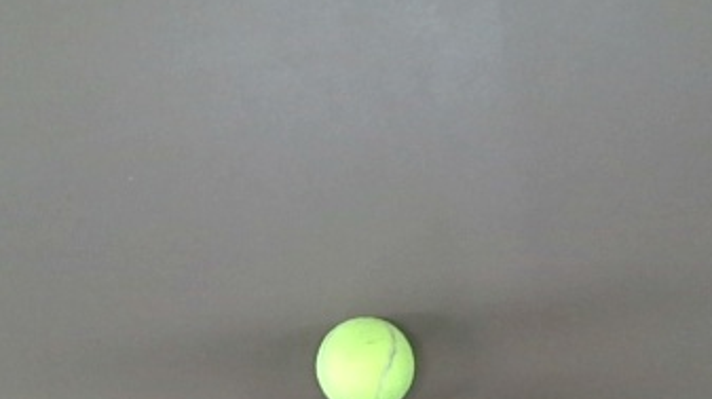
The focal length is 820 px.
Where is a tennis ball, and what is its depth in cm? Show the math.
Pixel: (366, 366)
Endpoints: (315, 366), (413, 366)
Apparent size = 413 − 315 = 98 px
Real size ≈ 6.5 cm
Depth = focal length × real size ÷ apparent size = 820 × 6.5 ÷ 98 = 54.4 cm
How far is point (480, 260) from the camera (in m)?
0.57
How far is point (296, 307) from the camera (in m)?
0.59
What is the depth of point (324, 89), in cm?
56.3
